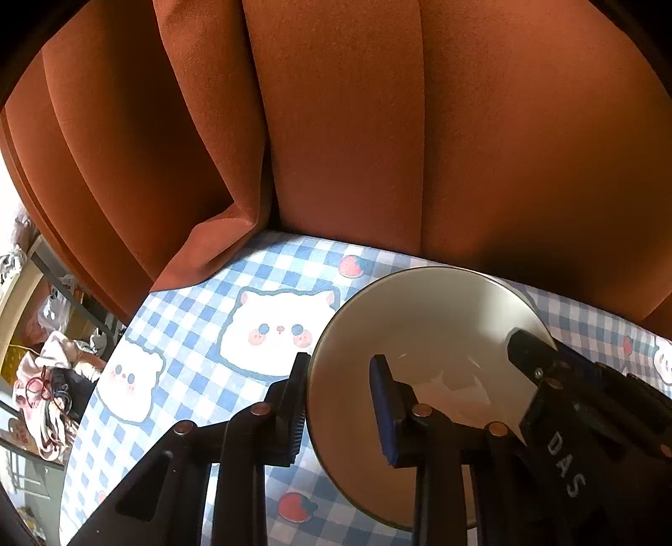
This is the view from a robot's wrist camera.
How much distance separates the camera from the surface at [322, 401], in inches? 3.9 inches
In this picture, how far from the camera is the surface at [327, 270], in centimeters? 22.7 centimeters
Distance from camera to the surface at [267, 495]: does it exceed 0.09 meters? yes
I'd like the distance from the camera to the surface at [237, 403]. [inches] 6.4 inches
